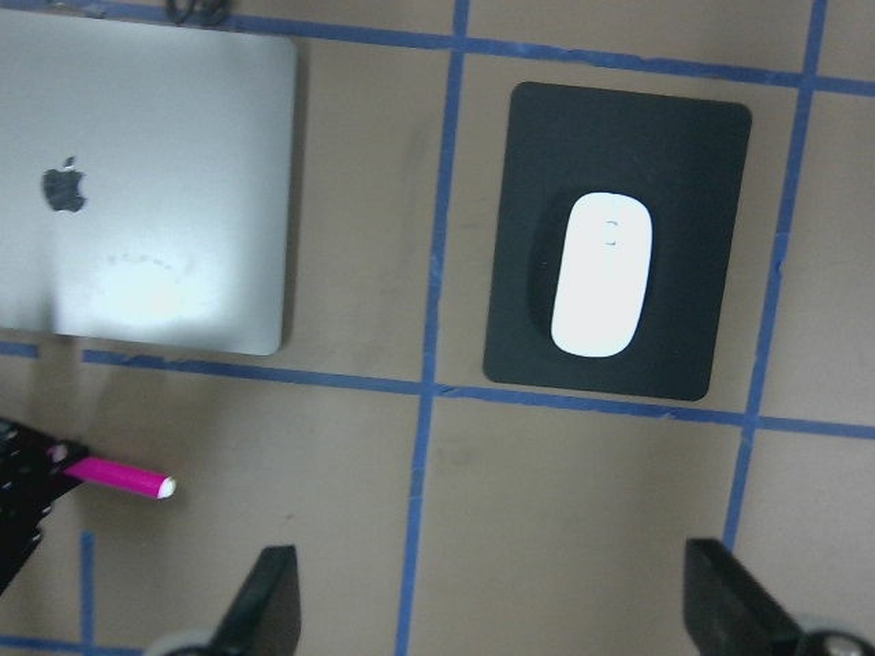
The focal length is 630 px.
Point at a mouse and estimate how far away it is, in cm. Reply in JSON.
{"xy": [609, 233], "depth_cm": 42.0}
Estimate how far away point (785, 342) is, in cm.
45.5
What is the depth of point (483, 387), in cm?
46.1
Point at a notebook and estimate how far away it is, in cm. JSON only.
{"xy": [146, 149], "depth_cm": 42.8}
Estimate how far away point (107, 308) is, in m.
0.446
